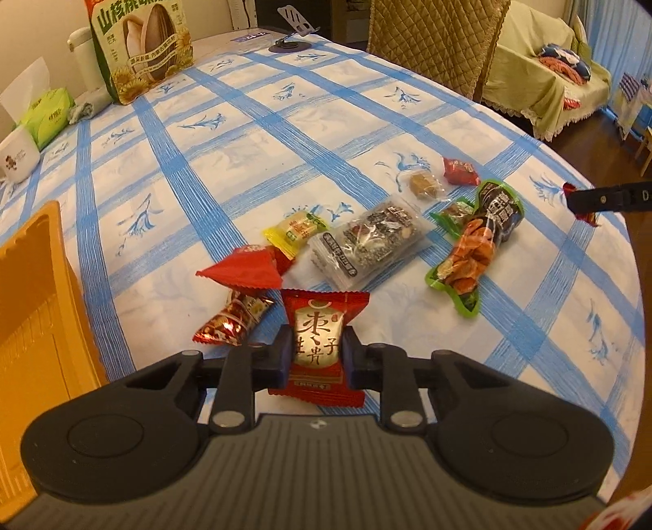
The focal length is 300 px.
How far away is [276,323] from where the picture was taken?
0.185 metres

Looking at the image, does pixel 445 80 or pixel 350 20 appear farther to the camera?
pixel 350 20

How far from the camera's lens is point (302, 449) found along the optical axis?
51mm

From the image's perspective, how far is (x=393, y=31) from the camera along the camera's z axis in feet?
2.372

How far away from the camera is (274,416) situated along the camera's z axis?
61 mm

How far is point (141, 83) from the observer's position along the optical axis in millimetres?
420

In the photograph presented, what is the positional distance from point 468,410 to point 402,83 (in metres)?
0.447

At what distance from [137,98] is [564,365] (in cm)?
67.9

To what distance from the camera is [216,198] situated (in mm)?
253

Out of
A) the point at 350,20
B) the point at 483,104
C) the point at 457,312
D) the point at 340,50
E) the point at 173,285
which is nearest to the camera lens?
the point at 457,312

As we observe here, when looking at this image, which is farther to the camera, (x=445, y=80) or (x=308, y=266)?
(x=445, y=80)

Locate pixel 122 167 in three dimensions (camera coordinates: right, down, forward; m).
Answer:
(-0.236, -0.109, 0.300)

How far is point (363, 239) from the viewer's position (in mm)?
195

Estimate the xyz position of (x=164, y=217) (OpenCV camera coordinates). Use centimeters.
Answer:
(-13.6, -3.5, 24.4)

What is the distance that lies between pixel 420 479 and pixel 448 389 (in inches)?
1.38

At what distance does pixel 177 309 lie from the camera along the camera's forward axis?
193 mm

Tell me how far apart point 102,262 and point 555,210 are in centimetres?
43.4
